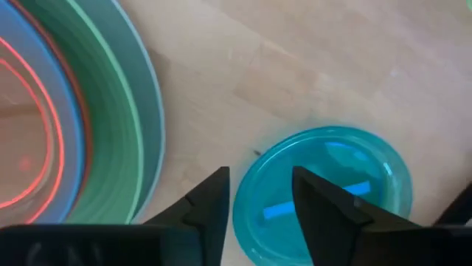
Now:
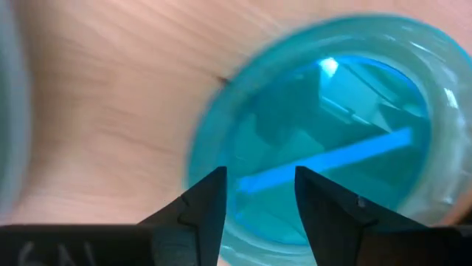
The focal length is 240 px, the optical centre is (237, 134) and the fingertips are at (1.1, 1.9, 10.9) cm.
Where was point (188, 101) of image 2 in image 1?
[238, 163]
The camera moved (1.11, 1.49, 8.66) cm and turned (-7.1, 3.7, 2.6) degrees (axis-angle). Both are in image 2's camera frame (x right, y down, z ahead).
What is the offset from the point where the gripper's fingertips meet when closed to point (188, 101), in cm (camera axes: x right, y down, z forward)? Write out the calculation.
Same point in image 1: (238, 163)
Lens distortion: small
Without the rotation = (238, 163) rotated by (7.1, -3.7, -2.6) degrees = (223, 133)
Parallax in x = 223 - 188 = 35 px
Pixels from centre = 223 - 237 = -14 px
Depth = (focal length × move right - pixels from centre × move ahead) / parallax = (240 × 1.11 - (-14) × 8.66) / 35 = (266.4 - (-121.24)) / 35 = 387.64 / 35 = 11.1 cm
Right of the camera = (x - centre x) × depth / focal length = (188 - 237) × 11.1 / 240 = -2.3 cm
Down from the camera = (y - centre y) × depth / focal length = (101 - 134) × 11.1 / 240 = -1.5 cm
From the fingertips = (right, down, depth) - fingertips = (-2.3, -1.5, 11.1) - (1.1, 1.9, 10.9) = (-3.4, -3.4, 0.2) cm
Between the fingers? no
